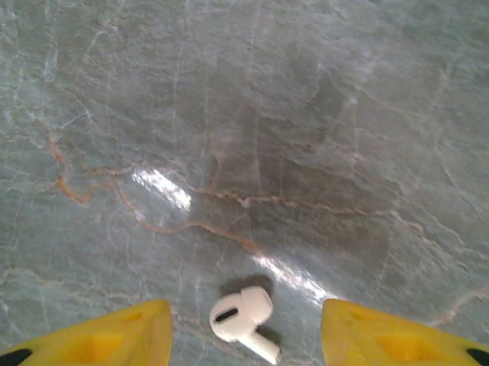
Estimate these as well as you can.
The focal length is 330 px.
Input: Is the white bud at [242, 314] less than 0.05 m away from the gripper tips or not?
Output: yes
